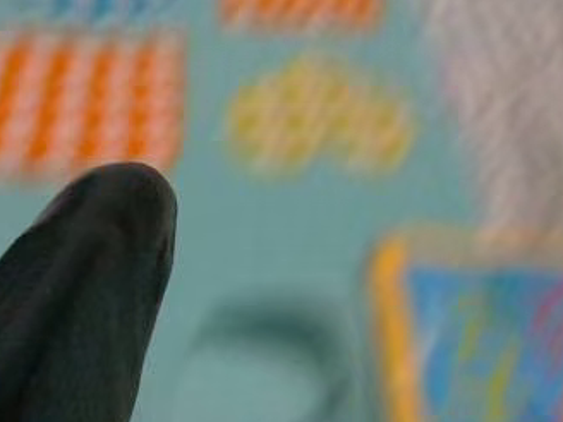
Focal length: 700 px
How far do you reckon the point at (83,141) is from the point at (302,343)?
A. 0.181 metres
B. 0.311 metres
A
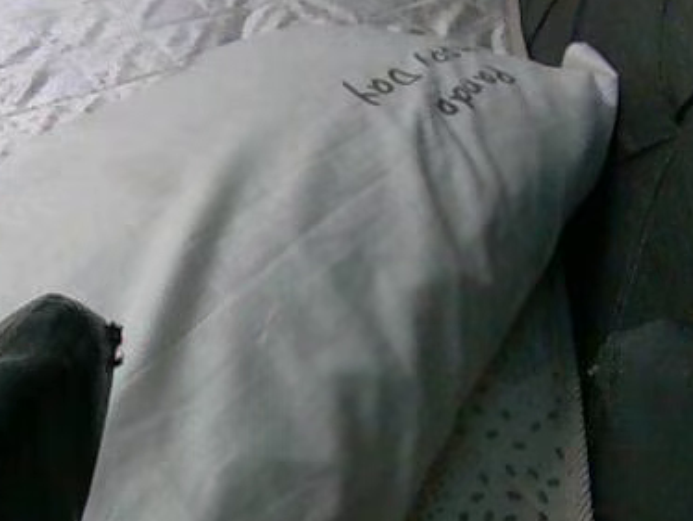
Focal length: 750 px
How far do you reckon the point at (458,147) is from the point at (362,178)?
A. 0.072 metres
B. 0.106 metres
A
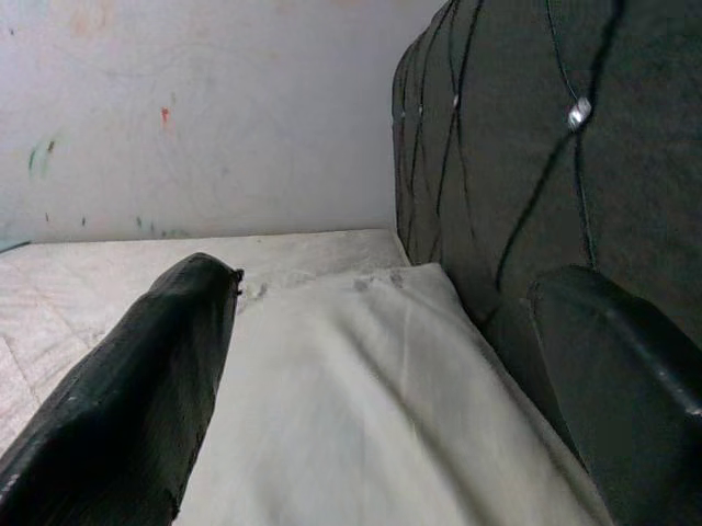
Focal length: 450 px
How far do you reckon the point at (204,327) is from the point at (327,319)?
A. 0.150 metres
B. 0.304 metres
B
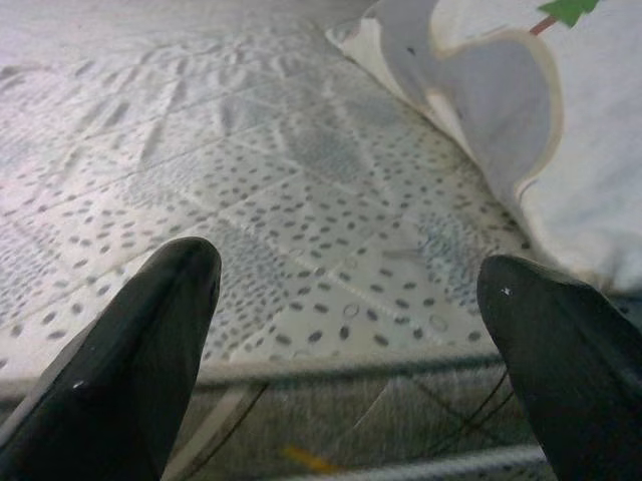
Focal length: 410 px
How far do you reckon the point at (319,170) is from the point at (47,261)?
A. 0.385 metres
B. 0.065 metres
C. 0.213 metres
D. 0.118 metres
C
